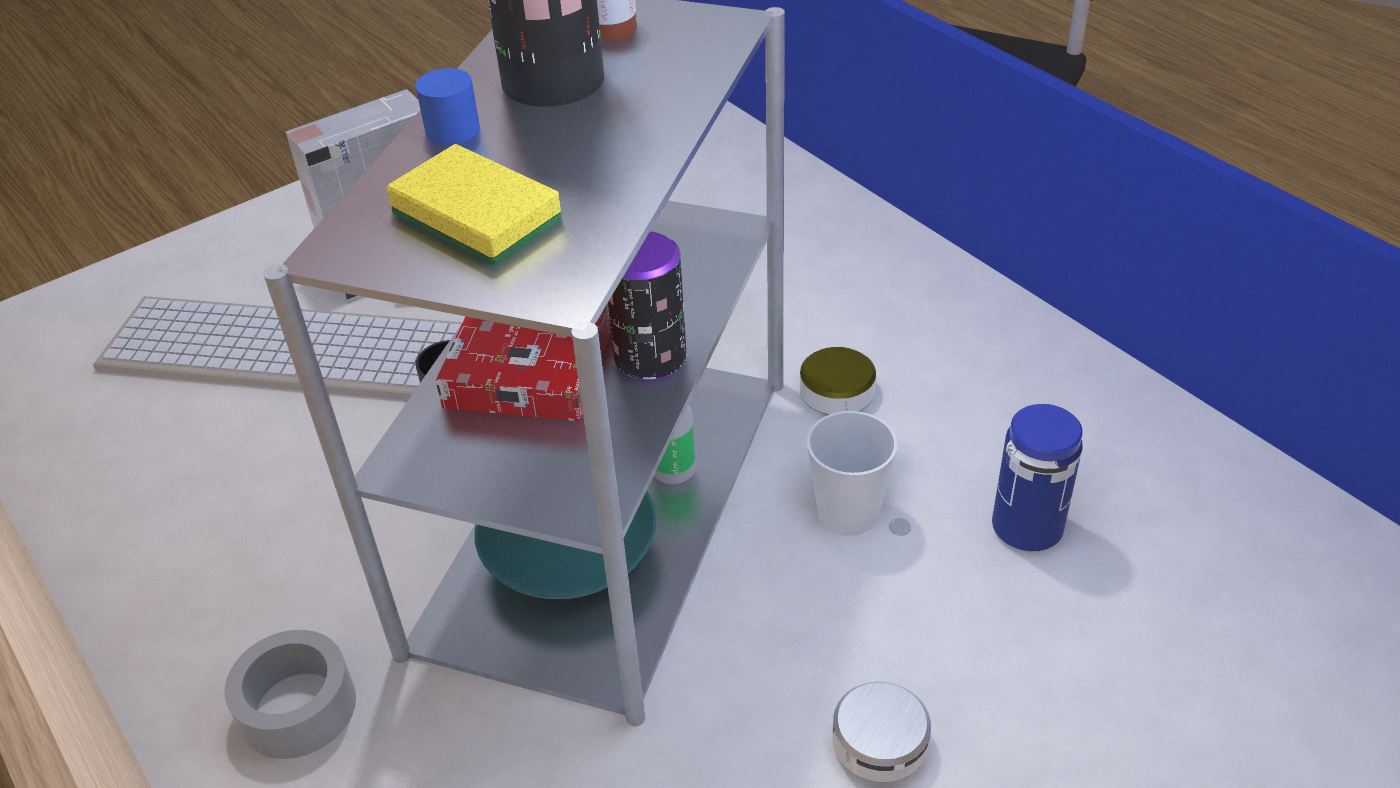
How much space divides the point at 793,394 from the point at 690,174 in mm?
466

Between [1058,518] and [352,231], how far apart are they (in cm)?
72.6

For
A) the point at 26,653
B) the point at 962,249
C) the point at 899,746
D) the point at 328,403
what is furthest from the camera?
the point at 962,249

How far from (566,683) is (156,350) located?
712 mm

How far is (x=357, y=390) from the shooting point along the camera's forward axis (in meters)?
1.530

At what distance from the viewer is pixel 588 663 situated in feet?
4.079

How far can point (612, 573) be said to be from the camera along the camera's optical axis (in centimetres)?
105.2

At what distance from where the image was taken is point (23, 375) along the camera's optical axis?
1.588m

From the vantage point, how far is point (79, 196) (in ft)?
10.396

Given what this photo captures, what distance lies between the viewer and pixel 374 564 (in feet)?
3.820

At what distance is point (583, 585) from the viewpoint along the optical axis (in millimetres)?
1303

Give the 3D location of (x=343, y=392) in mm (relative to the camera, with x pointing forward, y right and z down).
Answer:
(1537, -413, -2)

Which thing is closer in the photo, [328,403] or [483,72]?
[328,403]

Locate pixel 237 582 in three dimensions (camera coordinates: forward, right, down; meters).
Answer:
(1.342, -0.468, 0.191)

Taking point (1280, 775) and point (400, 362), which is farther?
point (400, 362)

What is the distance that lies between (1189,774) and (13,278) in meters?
2.713

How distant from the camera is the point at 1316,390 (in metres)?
1.342

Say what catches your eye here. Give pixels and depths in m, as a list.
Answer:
- cup [851,453]: 1.365 m
